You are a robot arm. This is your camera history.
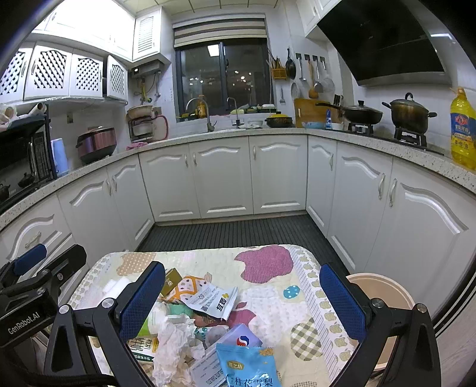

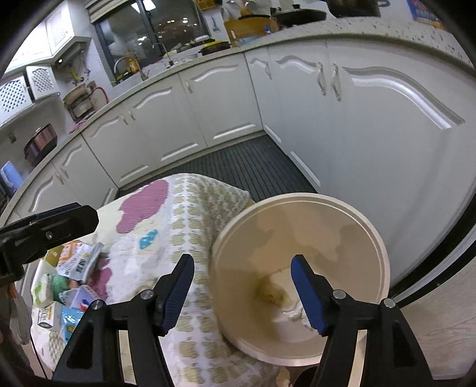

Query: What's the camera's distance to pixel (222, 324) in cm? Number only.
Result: 19
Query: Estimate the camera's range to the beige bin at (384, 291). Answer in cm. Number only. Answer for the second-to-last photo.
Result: 34
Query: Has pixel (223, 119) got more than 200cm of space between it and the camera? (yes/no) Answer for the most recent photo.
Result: no
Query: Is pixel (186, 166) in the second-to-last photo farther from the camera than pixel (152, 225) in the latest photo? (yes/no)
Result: yes
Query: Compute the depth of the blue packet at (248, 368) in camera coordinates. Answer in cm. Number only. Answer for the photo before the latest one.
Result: 16
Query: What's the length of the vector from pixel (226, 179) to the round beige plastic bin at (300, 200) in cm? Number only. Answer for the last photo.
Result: 87
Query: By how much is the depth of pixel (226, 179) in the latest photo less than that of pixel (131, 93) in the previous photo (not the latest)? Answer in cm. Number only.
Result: 30
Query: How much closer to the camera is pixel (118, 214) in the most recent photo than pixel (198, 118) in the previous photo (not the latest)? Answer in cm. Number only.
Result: 141
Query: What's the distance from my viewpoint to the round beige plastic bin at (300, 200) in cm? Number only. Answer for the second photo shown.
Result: 31
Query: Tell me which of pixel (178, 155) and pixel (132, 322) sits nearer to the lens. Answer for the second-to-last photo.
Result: pixel (132, 322)
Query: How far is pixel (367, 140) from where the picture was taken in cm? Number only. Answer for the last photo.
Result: 35
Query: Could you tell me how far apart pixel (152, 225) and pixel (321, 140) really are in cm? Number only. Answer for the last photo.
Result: 61
